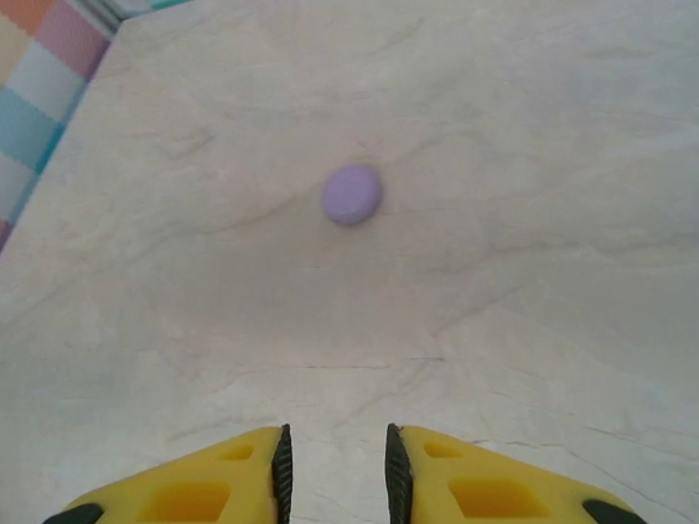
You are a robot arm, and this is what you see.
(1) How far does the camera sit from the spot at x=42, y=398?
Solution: 18.7 inches.
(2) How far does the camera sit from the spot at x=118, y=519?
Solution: 2.3 inches.
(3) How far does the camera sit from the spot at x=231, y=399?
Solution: 14.8 inches.
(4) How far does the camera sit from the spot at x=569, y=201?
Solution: 12.7 inches.
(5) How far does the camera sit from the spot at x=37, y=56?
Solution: 28.1 inches.
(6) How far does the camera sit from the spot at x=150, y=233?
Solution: 19.9 inches.
